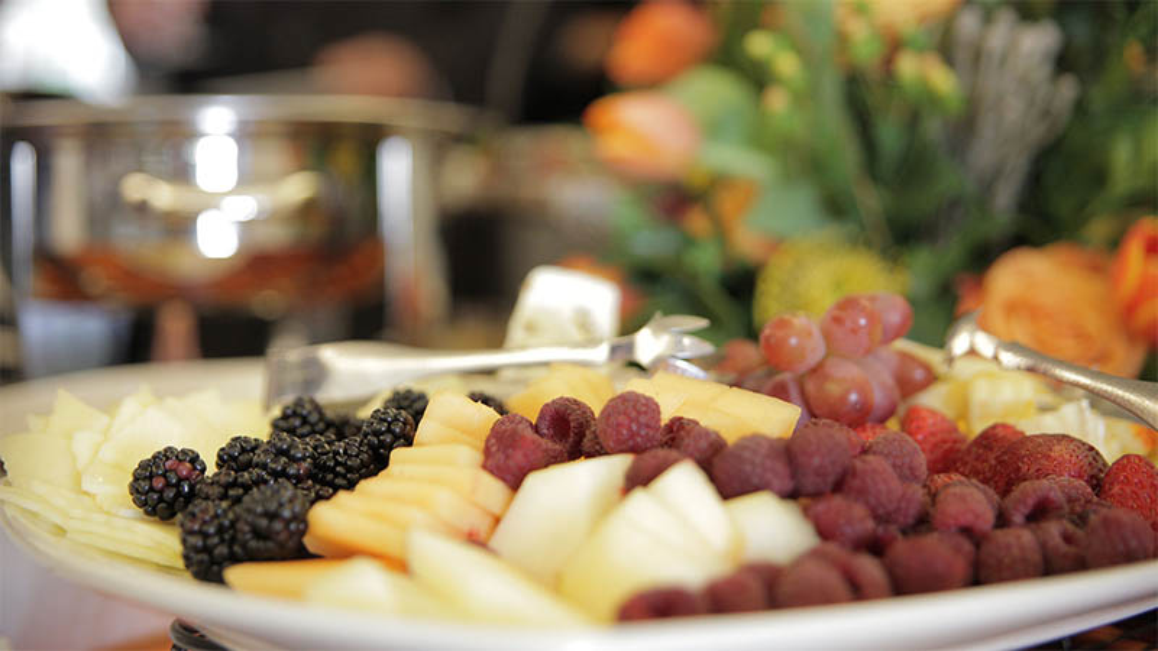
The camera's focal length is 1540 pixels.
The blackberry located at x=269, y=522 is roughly one inch across.
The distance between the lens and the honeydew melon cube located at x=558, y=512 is sixteen inches.
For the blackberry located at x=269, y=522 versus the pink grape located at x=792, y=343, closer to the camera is the blackberry.
